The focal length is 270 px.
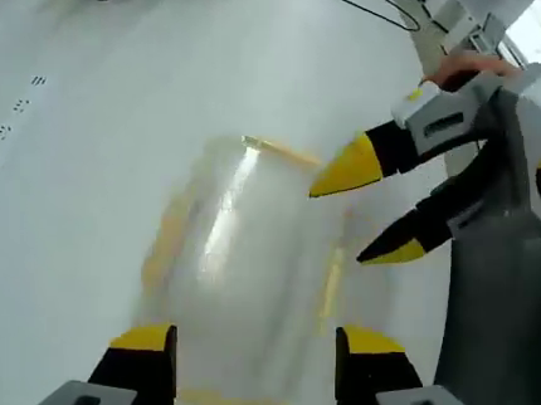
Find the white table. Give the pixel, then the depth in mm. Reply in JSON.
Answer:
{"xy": [48, 171], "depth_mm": 197}

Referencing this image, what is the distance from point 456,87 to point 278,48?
0.974 feet

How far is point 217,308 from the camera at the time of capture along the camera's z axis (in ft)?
0.675

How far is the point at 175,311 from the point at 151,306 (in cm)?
2.1

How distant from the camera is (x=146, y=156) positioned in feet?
0.764

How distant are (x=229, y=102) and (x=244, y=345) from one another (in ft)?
0.807

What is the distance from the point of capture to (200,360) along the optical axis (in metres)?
0.186

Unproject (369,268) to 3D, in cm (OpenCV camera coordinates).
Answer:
(10.3, 6.8, 25.9)

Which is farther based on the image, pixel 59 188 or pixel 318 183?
pixel 59 188

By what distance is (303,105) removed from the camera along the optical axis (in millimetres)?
310

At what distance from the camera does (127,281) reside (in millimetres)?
192

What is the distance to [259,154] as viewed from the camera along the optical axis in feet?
0.878

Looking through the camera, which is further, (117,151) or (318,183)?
(117,151)

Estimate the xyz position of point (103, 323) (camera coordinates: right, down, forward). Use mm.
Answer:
(-137, 101, 172)

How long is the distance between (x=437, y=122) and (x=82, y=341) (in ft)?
0.968

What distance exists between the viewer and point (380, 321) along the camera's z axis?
24.2cm

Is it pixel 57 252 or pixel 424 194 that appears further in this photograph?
pixel 424 194

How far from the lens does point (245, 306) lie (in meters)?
0.213
